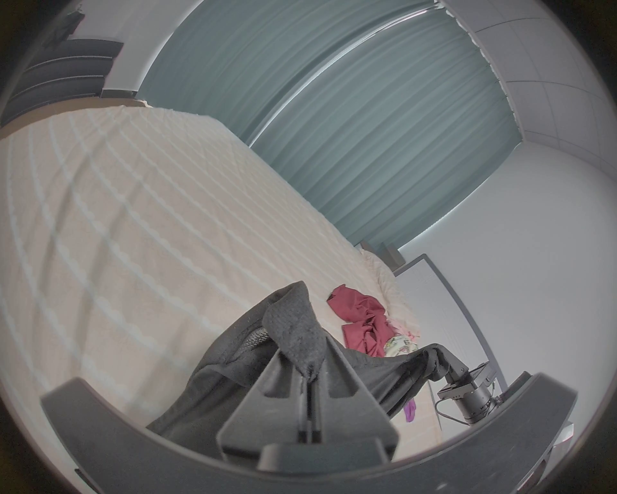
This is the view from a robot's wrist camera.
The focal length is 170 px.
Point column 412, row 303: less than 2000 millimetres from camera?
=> yes
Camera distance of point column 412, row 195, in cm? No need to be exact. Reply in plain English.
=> From the lens, point column 412, row 195 is about 141 centimetres away.
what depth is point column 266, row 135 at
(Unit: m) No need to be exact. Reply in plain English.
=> The z-distance from the camera to point column 266, row 135 is 1.20 metres.
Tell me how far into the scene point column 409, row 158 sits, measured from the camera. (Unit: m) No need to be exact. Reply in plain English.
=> Point column 409, row 158 is at a depth of 1.23 metres.
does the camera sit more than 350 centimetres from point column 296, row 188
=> no
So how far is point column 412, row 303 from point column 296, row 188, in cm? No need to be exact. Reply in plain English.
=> The distance of point column 412, row 303 from point column 296, row 188 is about 139 centimetres.
